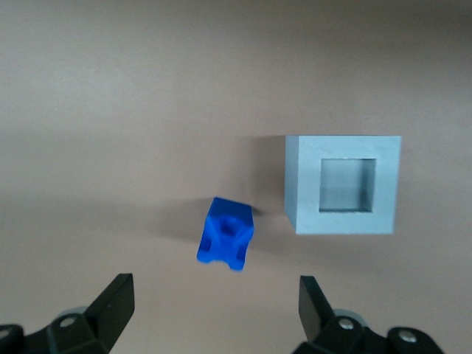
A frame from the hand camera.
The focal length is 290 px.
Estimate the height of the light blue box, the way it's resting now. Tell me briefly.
It stands 8.0 centimetres high.
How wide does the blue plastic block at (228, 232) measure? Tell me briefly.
It measures about 4.4 centimetres.
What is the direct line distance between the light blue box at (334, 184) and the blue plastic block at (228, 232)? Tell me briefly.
I'd say 11.0 centimetres.
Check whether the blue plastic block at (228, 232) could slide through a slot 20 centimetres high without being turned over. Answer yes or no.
Yes
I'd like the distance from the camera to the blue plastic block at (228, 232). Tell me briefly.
It's about 26.1 centimetres away.
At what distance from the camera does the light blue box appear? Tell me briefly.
26.9 centimetres from the camera.
